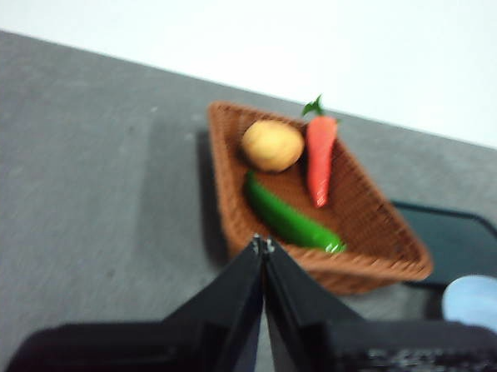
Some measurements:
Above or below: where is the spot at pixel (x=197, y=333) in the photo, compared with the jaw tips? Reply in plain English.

The spot at pixel (x=197, y=333) appears below the jaw tips in the photo.

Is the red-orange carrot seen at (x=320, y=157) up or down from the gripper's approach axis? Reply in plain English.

In the gripper's own frame, the vertical direction toward the red-orange carrot seen at (x=320, y=157) is down.

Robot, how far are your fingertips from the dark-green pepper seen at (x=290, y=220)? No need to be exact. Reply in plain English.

Measured from the fingertips, the dark-green pepper seen at (x=290, y=220) is 25 centimeters away.

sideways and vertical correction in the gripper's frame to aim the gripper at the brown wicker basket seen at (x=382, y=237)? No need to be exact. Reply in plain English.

The alignment correction needed for the brown wicker basket seen at (x=382, y=237) in the gripper's frame is 12 centimeters to the right and 13 centimeters down.

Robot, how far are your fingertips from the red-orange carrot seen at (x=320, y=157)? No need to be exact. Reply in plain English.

Measured from the fingertips, the red-orange carrot seen at (x=320, y=157) is 37 centimeters away.

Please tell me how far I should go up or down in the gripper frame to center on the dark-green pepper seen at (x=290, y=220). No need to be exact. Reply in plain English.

The TCP, moving up or down in the gripper frame to center on the dark-green pepper seen at (x=290, y=220), needs to go 10 centimeters down.

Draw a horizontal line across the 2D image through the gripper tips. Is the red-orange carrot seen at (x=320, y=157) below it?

No.

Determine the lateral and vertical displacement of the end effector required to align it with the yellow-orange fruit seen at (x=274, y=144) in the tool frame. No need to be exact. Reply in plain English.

To line the gripper up with the yellow-orange fruit seen at (x=274, y=144) in its own frame, it should move 1 centimeter to the right and 6 centimeters down.

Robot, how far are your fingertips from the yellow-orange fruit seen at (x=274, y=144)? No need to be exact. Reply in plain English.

Measured from the fingertips, the yellow-orange fruit seen at (x=274, y=144) is 34 centimeters away.

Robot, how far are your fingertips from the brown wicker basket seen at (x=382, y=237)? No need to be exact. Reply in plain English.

Measured from the fingertips, the brown wicker basket seen at (x=382, y=237) is 29 centimeters away.

